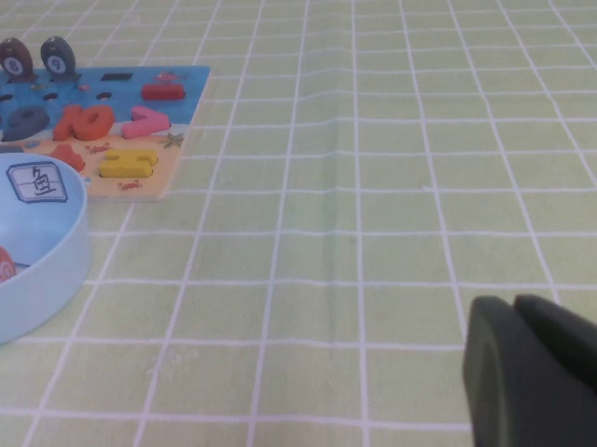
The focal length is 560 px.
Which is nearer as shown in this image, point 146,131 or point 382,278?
point 382,278

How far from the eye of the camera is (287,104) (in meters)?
0.443

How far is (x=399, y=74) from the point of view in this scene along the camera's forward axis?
1.534 feet

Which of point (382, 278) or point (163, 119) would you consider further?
point (163, 119)

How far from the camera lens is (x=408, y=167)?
1.217 ft

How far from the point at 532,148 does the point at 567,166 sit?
0.026m

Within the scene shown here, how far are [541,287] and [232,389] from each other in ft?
0.532

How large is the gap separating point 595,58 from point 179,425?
1.420ft

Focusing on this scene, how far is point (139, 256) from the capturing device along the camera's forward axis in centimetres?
32.4

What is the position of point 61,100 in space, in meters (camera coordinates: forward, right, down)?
(0.459, -0.186, -0.105)

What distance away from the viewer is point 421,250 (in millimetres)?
312

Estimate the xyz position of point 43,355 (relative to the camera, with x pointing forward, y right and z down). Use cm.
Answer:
(27.6, -12.0, 6.1)

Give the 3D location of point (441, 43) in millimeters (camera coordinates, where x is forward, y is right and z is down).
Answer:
(503, 133, -166)

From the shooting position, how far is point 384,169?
0.371 meters

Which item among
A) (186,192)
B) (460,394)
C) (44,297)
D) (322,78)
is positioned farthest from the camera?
(322,78)

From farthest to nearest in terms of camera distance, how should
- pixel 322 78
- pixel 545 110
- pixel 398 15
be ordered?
1. pixel 398 15
2. pixel 322 78
3. pixel 545 110

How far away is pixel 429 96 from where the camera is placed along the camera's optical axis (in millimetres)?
437

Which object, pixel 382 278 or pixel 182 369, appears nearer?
pixel 182 369

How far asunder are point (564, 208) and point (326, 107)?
187 mm

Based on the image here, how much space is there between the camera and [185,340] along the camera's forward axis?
27.7 cm

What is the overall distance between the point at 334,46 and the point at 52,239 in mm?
308

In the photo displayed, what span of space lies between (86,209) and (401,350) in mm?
171

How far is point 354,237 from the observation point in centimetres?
32.4
